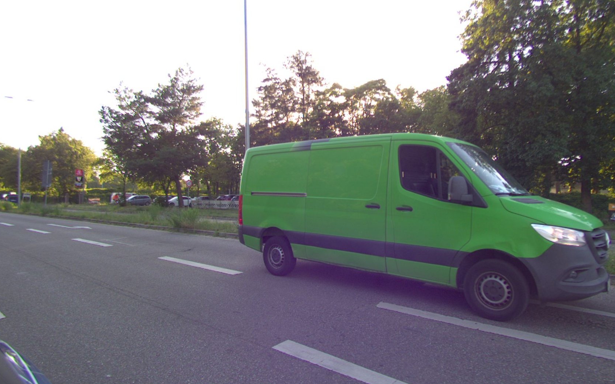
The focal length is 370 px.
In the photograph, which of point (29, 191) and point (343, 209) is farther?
point (29, 191)

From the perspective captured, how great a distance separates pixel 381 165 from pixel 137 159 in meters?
39.3

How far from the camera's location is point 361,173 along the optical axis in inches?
211

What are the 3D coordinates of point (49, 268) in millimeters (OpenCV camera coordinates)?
(-5234, 1518, 7653)

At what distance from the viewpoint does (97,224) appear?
19.6 metres

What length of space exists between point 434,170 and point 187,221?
37.2 feet

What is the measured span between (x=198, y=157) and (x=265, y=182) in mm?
31984

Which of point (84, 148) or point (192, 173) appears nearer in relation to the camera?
point (192, 173)

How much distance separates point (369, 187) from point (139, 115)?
38.3 metres

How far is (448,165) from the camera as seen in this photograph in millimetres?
4689

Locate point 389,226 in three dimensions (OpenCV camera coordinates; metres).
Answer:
(1.13, 0.46, 4.98)

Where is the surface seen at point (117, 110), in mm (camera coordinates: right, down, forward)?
(-19241, -8062, 37802)

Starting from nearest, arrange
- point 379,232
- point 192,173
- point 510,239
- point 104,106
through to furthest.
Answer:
point 510,239 < point 379,232 < point 104,106 < point 192,173

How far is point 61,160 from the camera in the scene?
65697 millimetres

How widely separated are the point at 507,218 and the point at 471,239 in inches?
18.2

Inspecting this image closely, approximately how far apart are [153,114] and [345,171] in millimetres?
38499

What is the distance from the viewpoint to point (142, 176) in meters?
37.0

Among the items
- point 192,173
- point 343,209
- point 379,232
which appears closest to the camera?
point 379,232

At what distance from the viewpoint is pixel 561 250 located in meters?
4.02

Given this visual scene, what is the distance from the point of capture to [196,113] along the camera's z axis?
1616 inches

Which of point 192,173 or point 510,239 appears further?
point 192,173

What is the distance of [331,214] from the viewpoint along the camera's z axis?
5.66 metres

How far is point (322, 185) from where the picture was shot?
19.2ft
